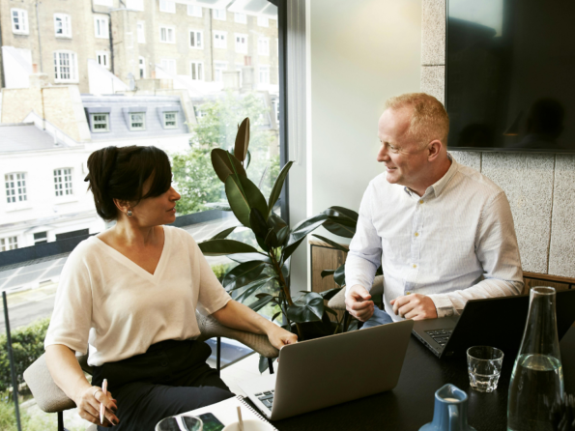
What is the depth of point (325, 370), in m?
1.083
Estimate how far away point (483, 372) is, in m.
1.188
